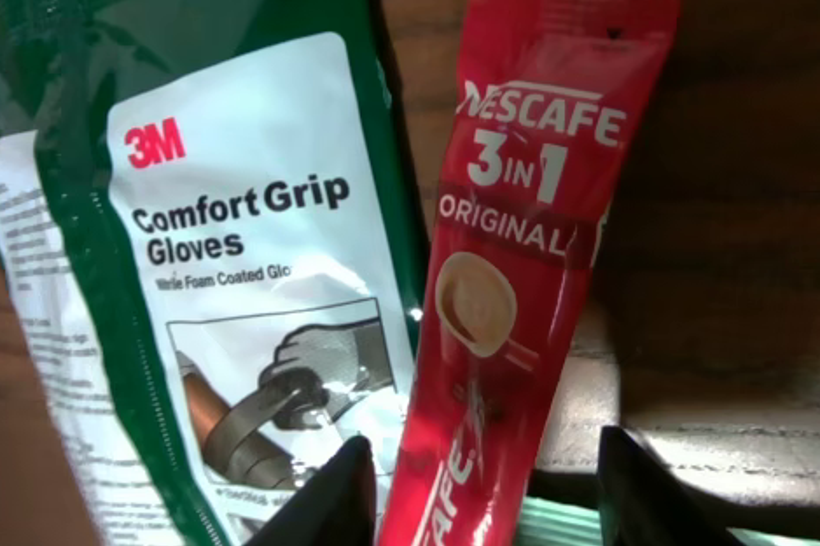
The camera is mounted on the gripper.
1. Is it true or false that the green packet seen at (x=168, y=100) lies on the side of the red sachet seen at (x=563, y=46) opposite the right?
True.
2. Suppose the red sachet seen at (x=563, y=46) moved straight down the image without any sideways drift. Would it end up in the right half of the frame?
Yes.
